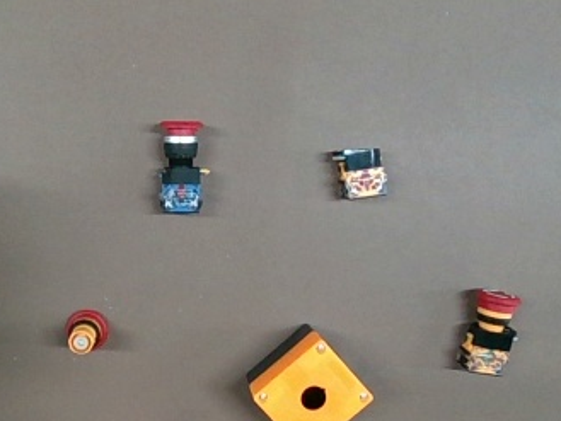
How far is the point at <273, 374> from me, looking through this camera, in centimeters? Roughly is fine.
56 cm
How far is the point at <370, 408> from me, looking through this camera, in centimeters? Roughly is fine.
63 cm
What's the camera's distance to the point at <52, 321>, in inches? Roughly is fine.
23 in
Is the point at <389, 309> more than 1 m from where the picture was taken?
No
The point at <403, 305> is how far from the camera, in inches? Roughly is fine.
25 in
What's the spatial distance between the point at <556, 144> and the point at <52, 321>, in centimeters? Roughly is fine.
49 cm
